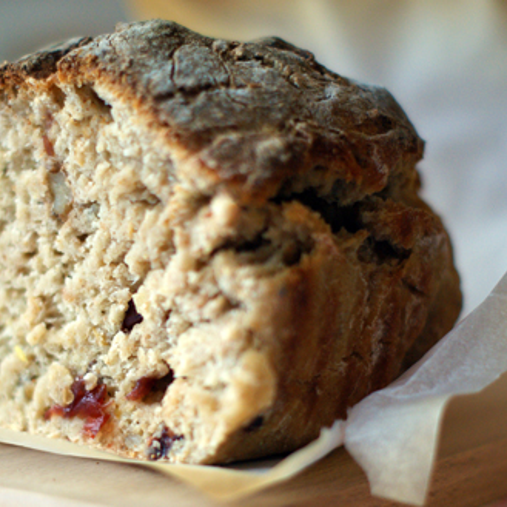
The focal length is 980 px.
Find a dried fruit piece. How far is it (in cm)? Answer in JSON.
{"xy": [85, 407], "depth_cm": 22.9}
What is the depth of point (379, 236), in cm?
22.3
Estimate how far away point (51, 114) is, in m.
0.232
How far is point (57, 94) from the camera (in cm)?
22.9
